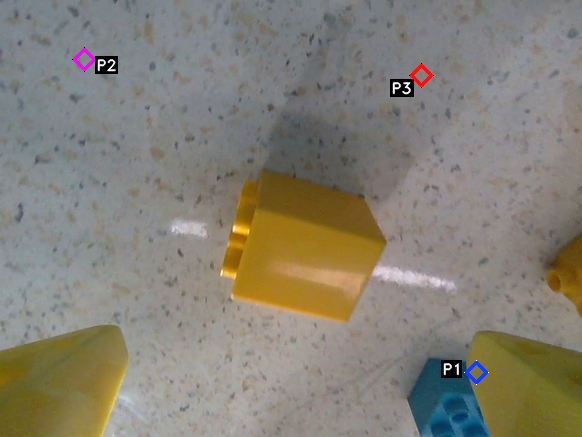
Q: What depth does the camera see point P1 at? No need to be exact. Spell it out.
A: Nine centimetres.
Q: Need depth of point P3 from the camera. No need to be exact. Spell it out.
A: Eleven centimetres.
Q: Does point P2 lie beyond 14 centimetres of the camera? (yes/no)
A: No.
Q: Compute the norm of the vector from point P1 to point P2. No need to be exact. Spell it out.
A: Fourteen centimetres.
